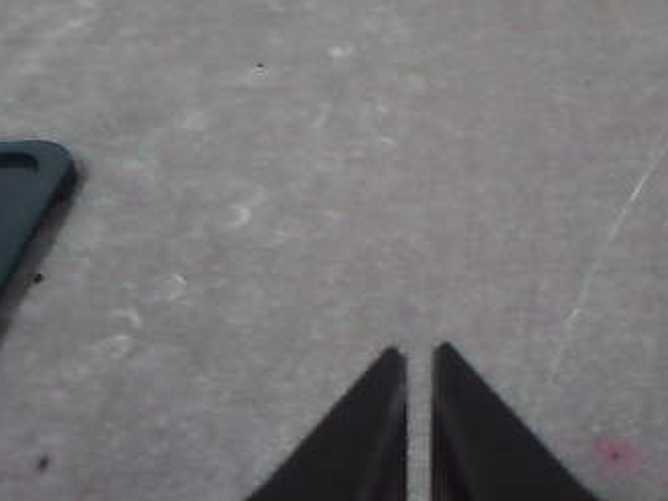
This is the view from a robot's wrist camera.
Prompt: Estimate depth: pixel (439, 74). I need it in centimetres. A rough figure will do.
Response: about 43 centimetres

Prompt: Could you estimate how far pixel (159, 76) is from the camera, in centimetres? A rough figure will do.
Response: about 45 centimetres

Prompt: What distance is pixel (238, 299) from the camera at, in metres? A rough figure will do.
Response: about 0.32 metres

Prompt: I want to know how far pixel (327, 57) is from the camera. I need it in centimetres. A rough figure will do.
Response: about 45 centimetres

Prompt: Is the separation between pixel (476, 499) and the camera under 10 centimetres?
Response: yes

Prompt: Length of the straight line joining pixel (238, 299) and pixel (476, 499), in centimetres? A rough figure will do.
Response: about 24 centimetres

